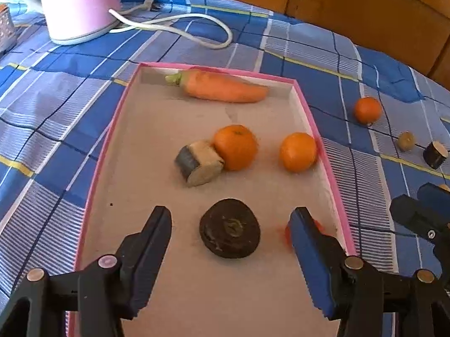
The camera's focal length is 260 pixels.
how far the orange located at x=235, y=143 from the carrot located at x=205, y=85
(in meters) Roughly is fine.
0.09

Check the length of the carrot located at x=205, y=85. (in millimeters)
117

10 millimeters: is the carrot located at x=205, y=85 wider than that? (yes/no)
Yes

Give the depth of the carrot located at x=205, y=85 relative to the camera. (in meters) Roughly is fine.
0.27

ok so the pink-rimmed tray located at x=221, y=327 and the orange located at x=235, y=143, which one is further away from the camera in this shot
orange

